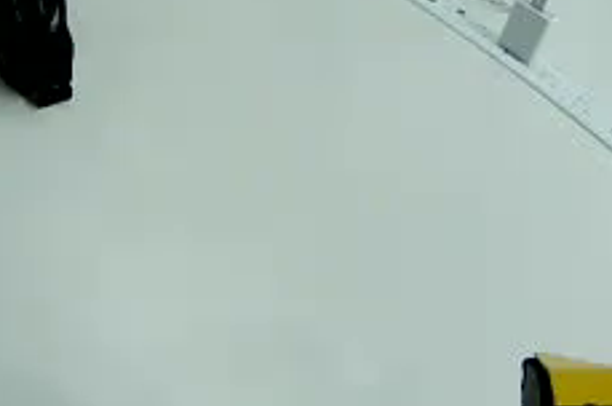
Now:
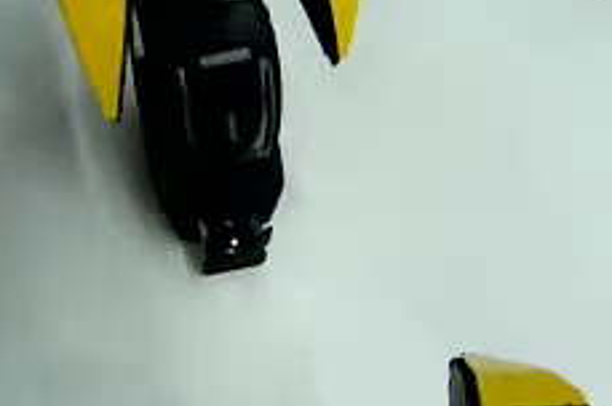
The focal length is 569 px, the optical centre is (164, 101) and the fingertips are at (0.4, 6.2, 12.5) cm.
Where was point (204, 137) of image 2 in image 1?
[27, 16]
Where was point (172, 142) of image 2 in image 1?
[6, 28]
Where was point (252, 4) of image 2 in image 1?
out of view
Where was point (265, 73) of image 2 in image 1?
out of view
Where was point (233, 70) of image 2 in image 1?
out of view
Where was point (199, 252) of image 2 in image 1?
[33, 99]
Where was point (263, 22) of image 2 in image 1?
out of view
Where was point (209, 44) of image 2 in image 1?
out of view
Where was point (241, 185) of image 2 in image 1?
[51, 45]
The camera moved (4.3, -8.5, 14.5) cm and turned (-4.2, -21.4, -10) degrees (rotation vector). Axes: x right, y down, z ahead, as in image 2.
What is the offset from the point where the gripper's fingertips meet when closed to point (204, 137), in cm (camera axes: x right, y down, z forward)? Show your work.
Match in image 1: (27, 16)
Lens distortion: small
Without the rotation = (27, 16) rotated by (4.2, 21.4, 10) degrees = (262, -30)
Parallax in y = -30 - 137 = -167 px
Pixels from centre = -30 - 101 = -131 px
Depth = (focal length * move down - pixels from centre * move ahead) / parallax = (569 * (-8.5) - (-131) * 14.5) / (-167) = (-4836.5 - (-1899.5)) / (-167) = -2937 / (-167) = 17.6 cm
Right of the camera = (x - centre x) * depth / focal length = (204 - 164) * 17.6 / 569 = 1.2 cm
Down from the camera = (y - centre y) * depth / focal length = (137 - 101) * 17.6 / 569 = 1.1 cm
Offset = (right, down, depth) - fingertips = (1.2, 1.1, 17.6) - (0.4, 6.2, 12.5) = (0.8, -5.1, 5.1) cm
Between the fingers? no
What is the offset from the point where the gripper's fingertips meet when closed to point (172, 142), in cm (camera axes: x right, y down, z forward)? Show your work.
Match in image 1: (6, 28)
Lens distortion: small
Without the rotation = (6, 28) rotated by (4.2, 21.4, 10) degrees = (239, -20)
Parallax in y = -20 - 142 = -162 px
Pixels from centre = -20 - 101 = -121 px
Depth = (focal length * move down - pixels from centre * move ahead) / parallax = (569 * (-8.5) - (-121) * 14.5) / (-162) = (-4836.5 - (-1754.5)) / (-162) = -3082 / (-162) = 19.0 cm
Right of the camera = (x - centre x) * depth / focal length = (172 - 164) * 19.0 / 569 = 0.3 cm
Down from the camera = (y - centre y) * depth / focal length = (142 - 101) * 19.0 / 569 = 1.4 cm
Offset = (right, down, depth) - fingertips = (0.3, 1.4, 19.0) - (0.4, 6.2, 12.5) = (-0.1, -4.8, 6.5) cm
Between the fingers? no
